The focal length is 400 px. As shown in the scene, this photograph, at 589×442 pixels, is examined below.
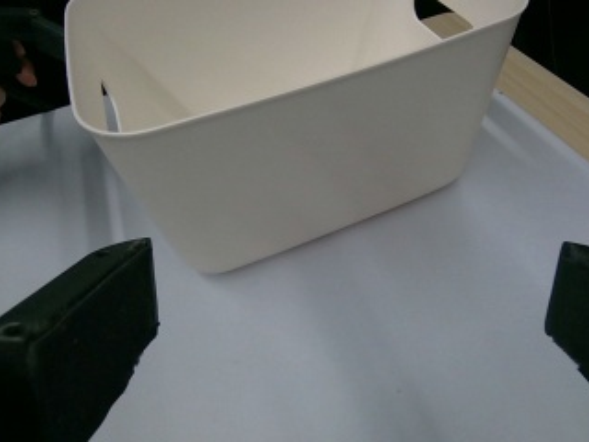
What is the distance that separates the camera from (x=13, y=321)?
2.29 inches

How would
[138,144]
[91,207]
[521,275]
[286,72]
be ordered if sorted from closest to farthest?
1. [138,144]
2. [521,275]
3. [91,207]
4. [286,72]

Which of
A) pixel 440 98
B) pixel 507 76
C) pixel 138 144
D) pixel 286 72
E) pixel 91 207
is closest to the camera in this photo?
pixel 138 144

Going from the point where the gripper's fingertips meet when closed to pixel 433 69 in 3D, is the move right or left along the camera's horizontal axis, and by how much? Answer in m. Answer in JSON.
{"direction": "right", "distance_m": 0.062}

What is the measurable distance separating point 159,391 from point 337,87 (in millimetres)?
213

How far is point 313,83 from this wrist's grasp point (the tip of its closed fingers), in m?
0.107

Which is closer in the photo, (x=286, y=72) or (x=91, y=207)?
(x=91, y=207)

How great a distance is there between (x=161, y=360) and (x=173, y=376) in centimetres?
1.6

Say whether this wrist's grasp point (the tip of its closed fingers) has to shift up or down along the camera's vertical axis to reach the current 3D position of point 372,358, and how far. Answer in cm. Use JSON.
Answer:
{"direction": "down", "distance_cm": 8.1}

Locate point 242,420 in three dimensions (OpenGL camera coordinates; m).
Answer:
(-0.031, -0.120, -0.240)

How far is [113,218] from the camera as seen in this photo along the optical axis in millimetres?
349

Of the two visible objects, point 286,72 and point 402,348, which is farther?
point 286,72

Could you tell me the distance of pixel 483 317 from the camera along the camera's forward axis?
26.1 cm

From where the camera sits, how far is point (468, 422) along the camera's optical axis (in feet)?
0.739

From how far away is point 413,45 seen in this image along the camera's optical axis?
34.1cm

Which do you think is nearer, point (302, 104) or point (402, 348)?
point (302, 104)

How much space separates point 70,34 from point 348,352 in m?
0.267

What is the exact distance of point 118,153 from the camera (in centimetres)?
19.2

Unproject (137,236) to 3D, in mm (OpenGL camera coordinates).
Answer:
(-130, -13, -336)

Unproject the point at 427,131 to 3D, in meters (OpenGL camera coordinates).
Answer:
(0.087, 0.058, -0.256)

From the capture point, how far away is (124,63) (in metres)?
0.315

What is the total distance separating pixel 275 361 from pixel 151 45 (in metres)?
0.261

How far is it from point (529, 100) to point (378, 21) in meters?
0.193

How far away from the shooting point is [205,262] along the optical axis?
282mm

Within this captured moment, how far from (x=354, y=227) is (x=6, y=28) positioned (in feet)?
0.957

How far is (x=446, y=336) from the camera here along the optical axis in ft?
0.843

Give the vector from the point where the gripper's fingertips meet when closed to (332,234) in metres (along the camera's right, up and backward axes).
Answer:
(0.017, -0.004, -0.204)
